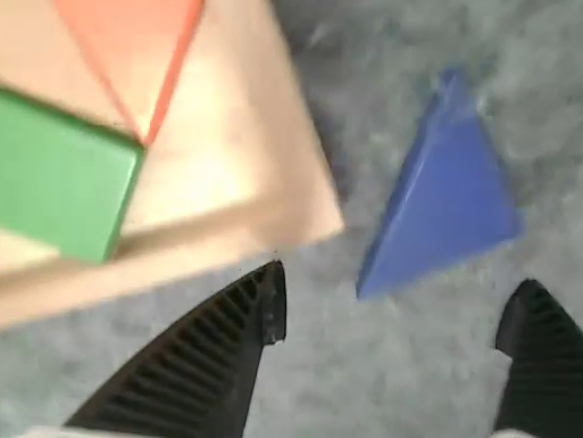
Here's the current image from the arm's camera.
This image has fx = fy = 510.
the orange parallelogram at (121, 3) depth from viewpoint: 4.0 inches
the dark blue triangle at (444, 199) distance from viewpoint: 5.3 inches
the spot at (314, 427) depth value: 7.9 inches
distant one of the spot at (538, 239), the spot at (188, 109): the spot at (538, 239)
the spot at (447, 171) depth from viewpoint: 5.1 inches
depth to the spot at (196, 429): 3.3 inches
3D distance between the orange parallelogram at (121, 3) and the spot at (447, 171): 3.3 inches
